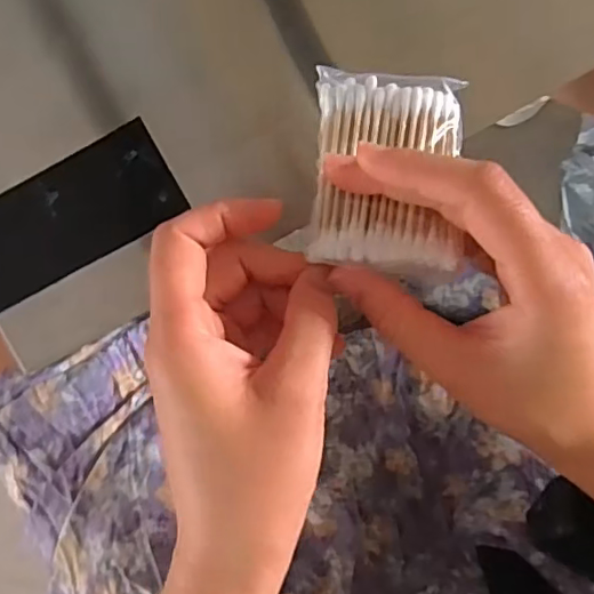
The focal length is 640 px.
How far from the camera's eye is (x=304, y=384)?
219mm

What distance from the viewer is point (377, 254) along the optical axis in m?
0.239

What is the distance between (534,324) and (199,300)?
0.114 meters

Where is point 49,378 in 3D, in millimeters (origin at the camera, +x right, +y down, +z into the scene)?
(-149, 48, 388)

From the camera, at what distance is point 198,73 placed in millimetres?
426

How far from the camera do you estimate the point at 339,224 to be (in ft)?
0.806

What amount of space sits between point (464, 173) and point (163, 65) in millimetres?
281

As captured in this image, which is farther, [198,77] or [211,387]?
[198,77]

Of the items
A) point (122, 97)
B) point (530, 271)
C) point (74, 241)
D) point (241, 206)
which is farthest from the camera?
point (122, 97)

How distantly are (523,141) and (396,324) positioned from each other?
2.194ft

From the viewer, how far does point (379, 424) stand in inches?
16.72

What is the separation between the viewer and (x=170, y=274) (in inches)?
8.87

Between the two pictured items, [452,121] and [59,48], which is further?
[59,48]

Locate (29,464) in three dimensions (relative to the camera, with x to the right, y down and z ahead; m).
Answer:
(-0.159, 0.097, 0.387)

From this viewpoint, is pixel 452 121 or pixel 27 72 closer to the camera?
pixel 452 121

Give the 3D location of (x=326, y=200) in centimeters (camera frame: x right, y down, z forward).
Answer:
(1.1, -3.8, 24.9)

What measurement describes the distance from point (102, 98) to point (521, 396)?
0.321 m

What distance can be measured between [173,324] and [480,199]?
0.110 meters

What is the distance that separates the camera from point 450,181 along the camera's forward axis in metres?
0.211

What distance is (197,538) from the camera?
22.7 centimetres

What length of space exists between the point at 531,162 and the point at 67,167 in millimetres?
642

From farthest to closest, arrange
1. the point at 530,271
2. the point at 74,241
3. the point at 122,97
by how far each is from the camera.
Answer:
the point at 122,97 > the point at 74,241 > the point at 530,271

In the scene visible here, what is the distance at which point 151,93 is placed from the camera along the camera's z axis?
16.66 inches
